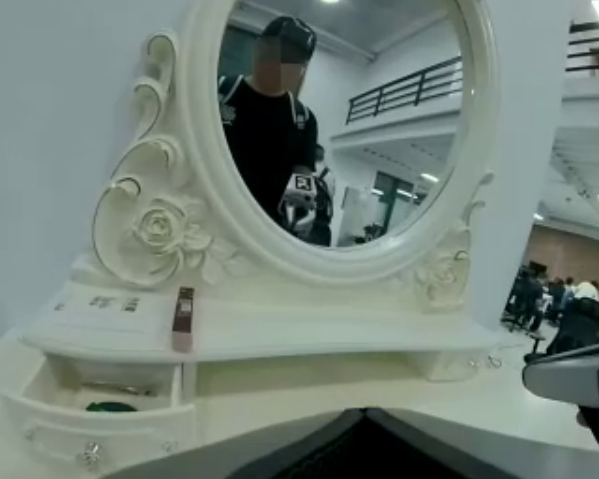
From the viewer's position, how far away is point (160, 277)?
0.37 meters

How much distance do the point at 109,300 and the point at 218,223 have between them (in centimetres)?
16.5

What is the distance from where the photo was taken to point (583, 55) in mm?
1755

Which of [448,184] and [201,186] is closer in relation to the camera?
[201,186]

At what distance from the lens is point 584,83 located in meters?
1.62

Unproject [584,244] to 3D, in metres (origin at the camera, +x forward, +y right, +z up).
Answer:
(3.291, 4.684, 0.075)

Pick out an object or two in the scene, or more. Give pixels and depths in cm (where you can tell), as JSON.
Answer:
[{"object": "stick", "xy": [186, 319], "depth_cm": 29.3}, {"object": "drawer", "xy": [87, 410]}, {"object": "card", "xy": [109, 302], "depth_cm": 31.5}]

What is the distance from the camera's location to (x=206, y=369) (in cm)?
37.5

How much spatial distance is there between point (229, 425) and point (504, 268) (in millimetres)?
739

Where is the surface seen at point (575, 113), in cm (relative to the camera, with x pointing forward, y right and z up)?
(176.1, 240.9, 126.6)

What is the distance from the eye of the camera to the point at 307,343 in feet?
1.10

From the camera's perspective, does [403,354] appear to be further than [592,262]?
No

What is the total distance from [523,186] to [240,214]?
68.5 cm

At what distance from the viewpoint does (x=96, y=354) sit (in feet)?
0.77

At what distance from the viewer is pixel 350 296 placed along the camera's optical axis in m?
0.47

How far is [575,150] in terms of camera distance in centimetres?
224.8

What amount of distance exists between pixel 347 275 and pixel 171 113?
335 millimetres

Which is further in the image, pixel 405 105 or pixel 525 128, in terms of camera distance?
pixel 405 105
